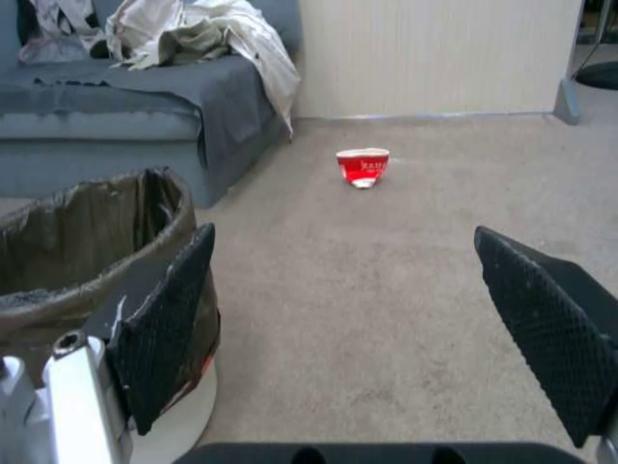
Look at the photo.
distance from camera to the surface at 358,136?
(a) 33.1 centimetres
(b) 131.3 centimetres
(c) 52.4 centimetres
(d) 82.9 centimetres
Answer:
b
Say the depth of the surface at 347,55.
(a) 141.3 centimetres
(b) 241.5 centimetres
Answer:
a
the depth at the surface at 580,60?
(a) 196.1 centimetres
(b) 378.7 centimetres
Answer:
a
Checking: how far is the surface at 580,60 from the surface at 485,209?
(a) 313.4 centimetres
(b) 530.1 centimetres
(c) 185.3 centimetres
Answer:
c
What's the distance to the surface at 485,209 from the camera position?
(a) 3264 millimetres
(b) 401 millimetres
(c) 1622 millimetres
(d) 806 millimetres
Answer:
d
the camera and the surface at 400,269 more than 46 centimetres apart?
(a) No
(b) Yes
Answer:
b
